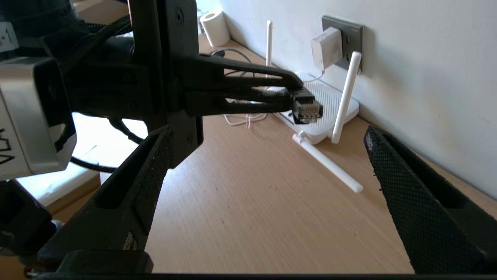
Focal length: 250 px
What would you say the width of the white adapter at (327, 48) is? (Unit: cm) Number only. 5.4
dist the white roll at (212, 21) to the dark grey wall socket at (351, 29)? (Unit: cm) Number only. 59.2
